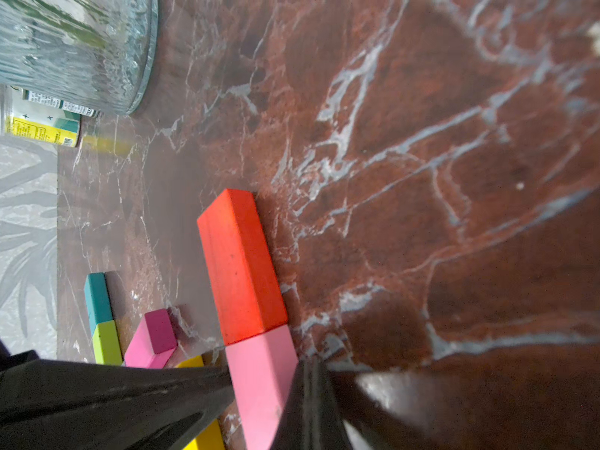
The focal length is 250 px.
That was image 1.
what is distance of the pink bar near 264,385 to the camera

Somewhere near 3.8 inches.

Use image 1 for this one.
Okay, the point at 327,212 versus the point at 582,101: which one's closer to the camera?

The point at 582,101.

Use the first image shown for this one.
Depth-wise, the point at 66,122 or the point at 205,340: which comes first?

That's the point at 205,340.

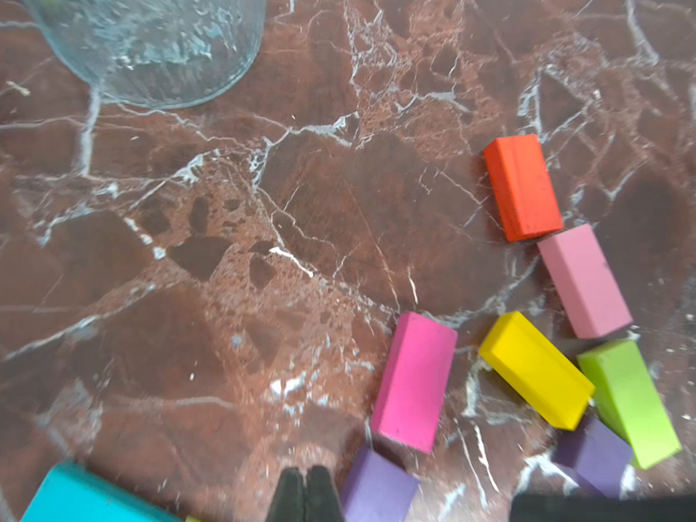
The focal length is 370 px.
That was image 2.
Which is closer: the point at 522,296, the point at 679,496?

The closer one is the point at 679,496.

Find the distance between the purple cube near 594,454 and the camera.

Around 8.4 inches.

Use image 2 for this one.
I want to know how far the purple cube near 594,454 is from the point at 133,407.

9.5 inches

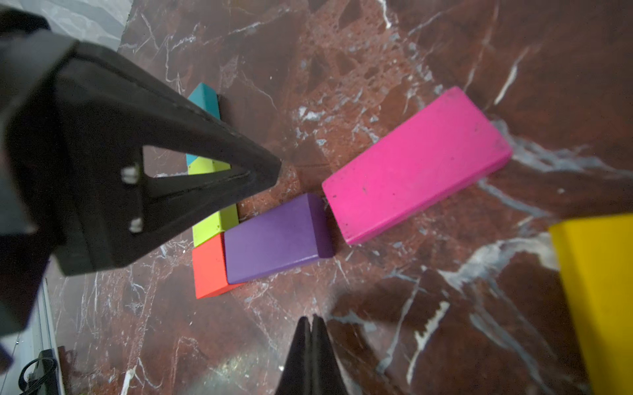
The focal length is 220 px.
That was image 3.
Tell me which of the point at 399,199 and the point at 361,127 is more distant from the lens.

The point at 361,127, it's more distant.

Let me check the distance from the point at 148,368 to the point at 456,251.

That's roughly 9.2 inches.

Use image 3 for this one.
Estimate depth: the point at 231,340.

The depth is 5.3 inches.

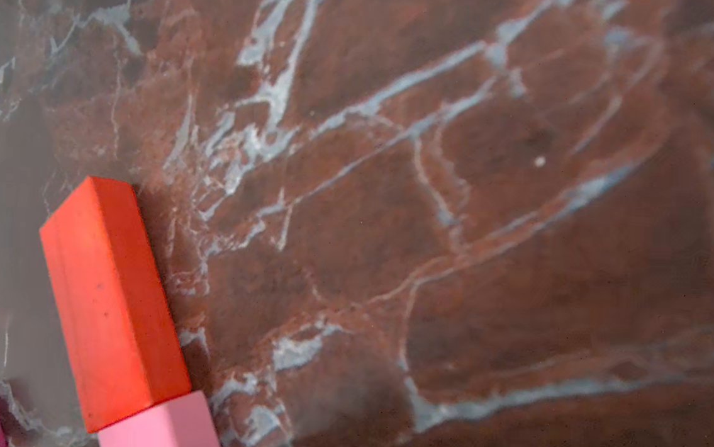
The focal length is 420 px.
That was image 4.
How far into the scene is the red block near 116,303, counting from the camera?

Estimated at 3.7 inches.

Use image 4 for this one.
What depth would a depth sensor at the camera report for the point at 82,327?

3.9 inches.

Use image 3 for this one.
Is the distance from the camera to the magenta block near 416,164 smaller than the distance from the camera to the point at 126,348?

yes

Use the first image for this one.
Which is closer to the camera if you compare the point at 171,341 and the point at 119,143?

It's the point at 171,341.

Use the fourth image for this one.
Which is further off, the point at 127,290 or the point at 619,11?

I'd go with the point at 127,290.

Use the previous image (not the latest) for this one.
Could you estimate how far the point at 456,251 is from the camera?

The point at 456,251 sits about 3.2 inches away.

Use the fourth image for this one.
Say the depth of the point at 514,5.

The point at 514,5 sits about 3.2 inches away.

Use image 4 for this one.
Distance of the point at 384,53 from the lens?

Its depth is about 3.5 inches.

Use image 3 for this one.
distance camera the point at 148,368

It's about 7.0 inches away.

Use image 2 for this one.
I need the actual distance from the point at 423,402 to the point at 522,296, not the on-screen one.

approx 3.8 inches

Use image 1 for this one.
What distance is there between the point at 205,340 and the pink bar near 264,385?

It comes to 2.8 inches.

